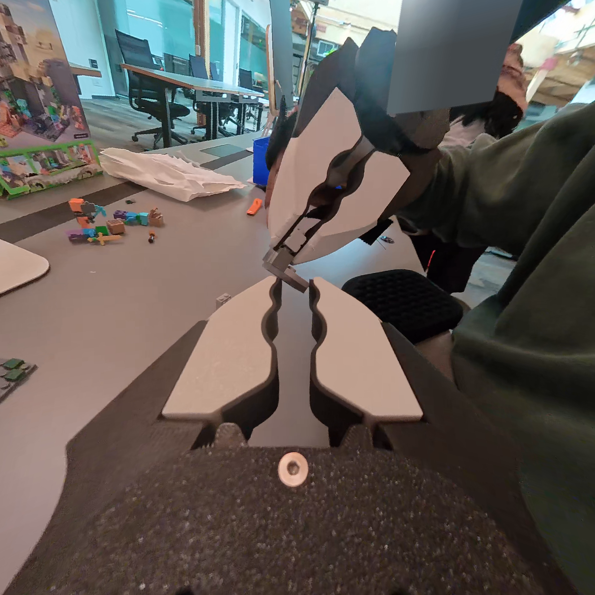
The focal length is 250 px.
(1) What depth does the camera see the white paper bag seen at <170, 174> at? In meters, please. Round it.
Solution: around 0.49 m
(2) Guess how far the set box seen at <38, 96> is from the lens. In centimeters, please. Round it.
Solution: around 37 cm
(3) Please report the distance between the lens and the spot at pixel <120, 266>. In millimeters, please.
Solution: around 308 mm
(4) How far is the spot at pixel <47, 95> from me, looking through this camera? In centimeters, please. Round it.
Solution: around 39 cm
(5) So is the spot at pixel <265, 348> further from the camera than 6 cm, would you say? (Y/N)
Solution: Y
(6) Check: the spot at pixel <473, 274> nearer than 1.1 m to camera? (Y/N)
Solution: N
